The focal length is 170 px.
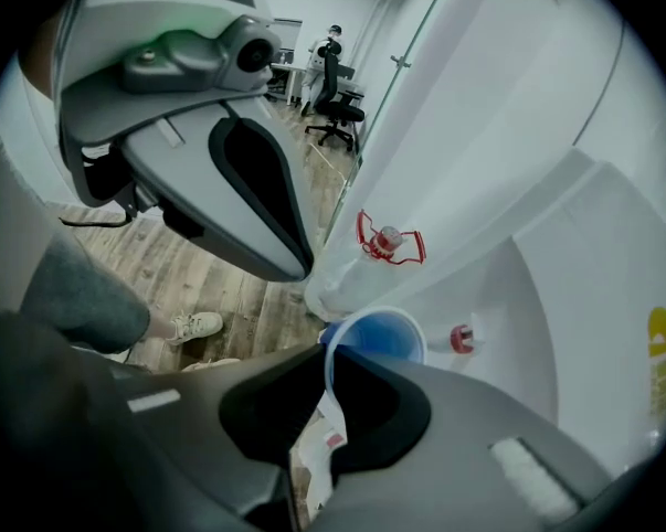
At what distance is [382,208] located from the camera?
638mm

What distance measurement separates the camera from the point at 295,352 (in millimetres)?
90

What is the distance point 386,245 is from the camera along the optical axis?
39.6 cm

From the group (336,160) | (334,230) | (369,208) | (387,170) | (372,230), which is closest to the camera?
(372,230)

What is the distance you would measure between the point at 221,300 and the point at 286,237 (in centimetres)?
75.4

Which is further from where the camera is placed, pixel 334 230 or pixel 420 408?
pixel 334 230

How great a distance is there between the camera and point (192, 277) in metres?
0.641

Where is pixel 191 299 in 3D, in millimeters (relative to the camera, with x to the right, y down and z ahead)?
(-627, 151, 598)

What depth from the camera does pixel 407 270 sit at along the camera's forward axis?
0.426 m

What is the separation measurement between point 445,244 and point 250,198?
21.65 inches

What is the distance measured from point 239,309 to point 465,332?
0.763 metres

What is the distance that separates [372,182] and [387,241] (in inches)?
11.46

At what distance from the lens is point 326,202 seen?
1.157m

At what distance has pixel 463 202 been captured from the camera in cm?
40.0

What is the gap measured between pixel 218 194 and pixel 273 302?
732mm

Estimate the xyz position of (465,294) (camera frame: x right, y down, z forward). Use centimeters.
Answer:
(14.4, 3.1, 15.2)

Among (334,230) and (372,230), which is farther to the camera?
(334,230)

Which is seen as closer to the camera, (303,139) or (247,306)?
(247,306)

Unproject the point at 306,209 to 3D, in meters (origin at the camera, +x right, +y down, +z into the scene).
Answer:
(-0.016, -0.035, 0.098)

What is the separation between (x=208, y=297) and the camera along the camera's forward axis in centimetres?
63.0

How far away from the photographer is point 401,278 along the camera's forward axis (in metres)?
0.439

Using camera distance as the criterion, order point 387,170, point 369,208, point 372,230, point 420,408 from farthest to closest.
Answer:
point 369,208, point 387,170, point 372,230, point 420,408

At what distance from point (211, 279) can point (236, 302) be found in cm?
17.2
